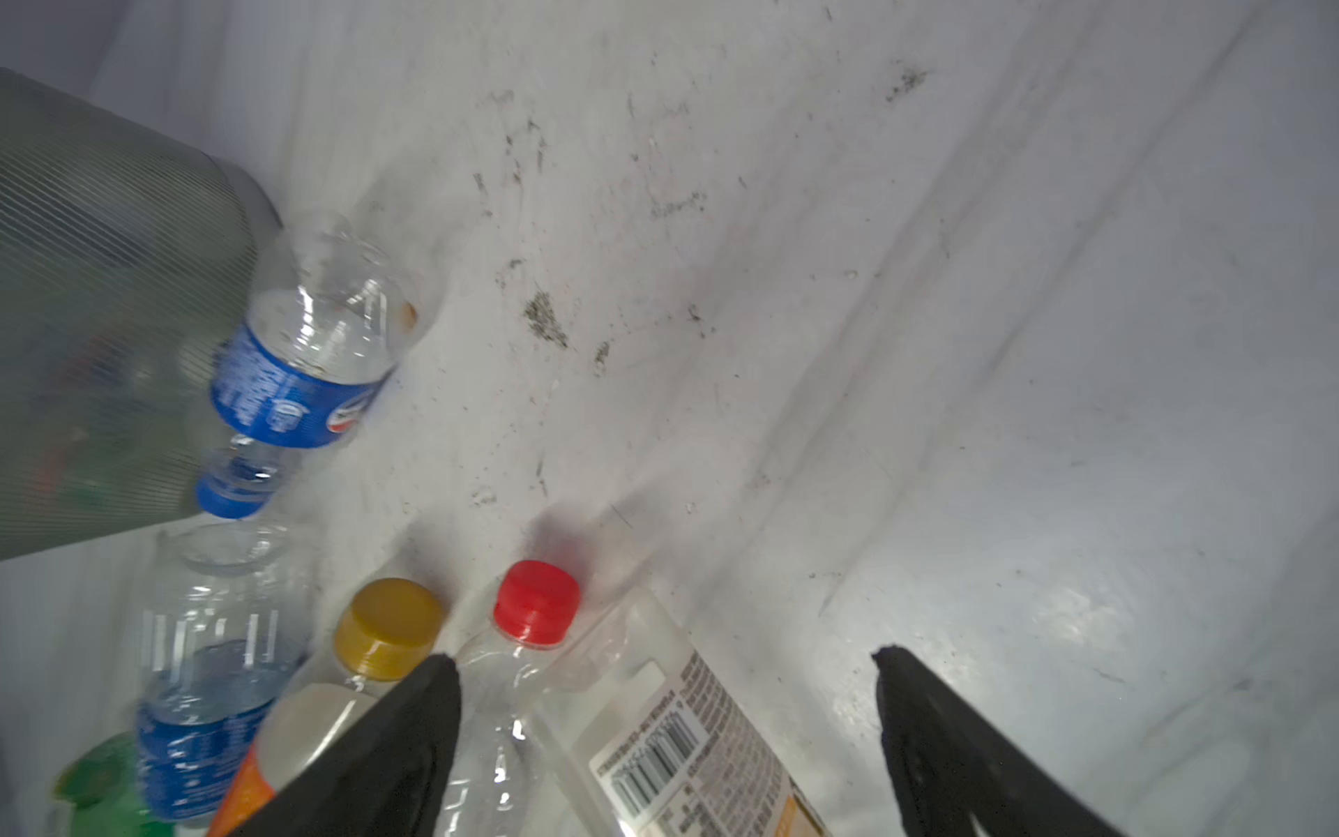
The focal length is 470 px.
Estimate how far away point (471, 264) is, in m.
0.221
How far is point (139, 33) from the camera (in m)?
0.328
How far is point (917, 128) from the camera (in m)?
0.151
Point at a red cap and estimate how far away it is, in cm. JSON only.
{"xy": [537, 594], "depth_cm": 17.9}
